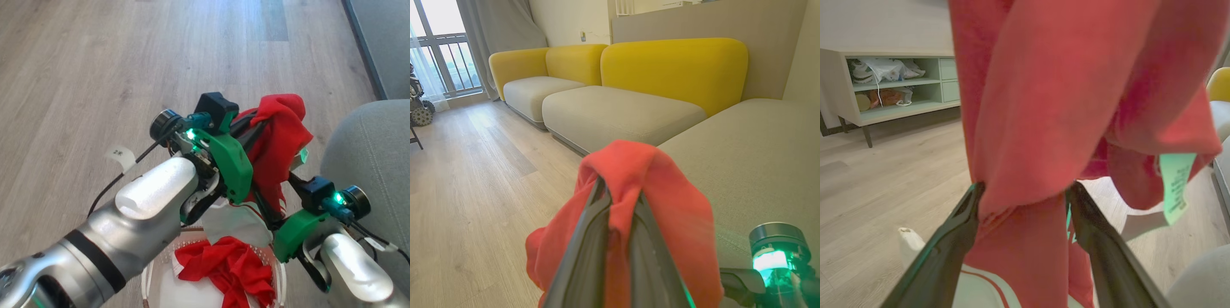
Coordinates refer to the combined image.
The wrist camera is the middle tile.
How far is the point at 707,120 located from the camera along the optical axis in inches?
35.61

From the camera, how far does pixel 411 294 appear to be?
2.349 feet

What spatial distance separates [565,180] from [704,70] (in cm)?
100.8

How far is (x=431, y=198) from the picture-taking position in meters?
1.20

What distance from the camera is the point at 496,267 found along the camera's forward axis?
2.587ft

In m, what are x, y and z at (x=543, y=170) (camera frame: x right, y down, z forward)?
(-0.459, 0.103, 1.348)

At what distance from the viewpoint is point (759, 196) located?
467mm

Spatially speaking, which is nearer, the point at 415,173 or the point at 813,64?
the point at 813,64

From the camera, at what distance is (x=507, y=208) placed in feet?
3.50

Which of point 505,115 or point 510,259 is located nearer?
point 510,259

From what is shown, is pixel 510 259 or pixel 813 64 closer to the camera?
pixel 510 259

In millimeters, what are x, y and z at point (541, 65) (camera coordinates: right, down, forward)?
(-952, -1134, 2659)

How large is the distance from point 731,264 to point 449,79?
13.145 ft

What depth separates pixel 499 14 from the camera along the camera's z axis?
284.4 centimetres

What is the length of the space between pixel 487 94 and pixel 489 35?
83.8cm

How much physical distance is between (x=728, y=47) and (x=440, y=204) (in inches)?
69.88

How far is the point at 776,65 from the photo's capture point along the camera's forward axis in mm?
1116
